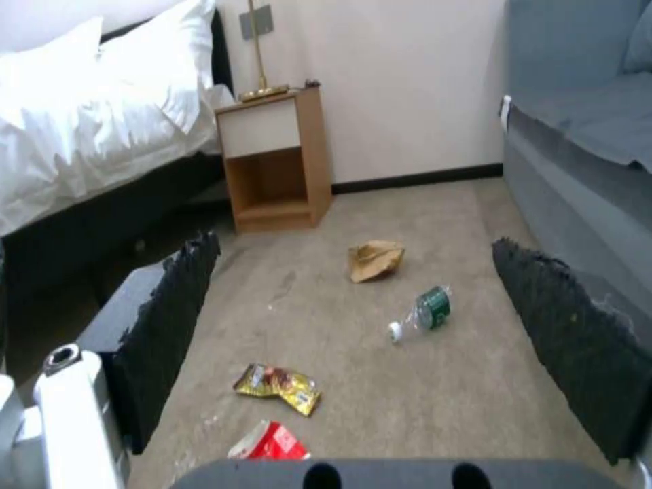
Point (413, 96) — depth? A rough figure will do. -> Point (413, 96) sits about 1.6 m away.
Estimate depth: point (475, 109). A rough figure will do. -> Roughly 1.5 m.
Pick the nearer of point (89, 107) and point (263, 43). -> Point (89, 107) is closest.
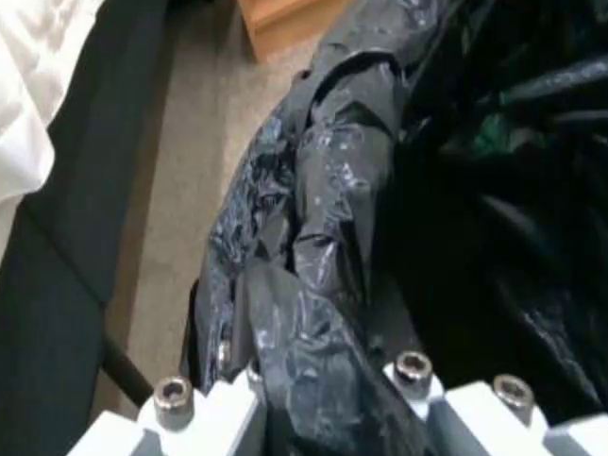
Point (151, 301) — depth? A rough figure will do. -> Point (151, 301) sits about 0.7 m away.
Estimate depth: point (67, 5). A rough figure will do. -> Roughly 0.4 m.
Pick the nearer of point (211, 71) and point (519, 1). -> Point (519, 1) is closest.
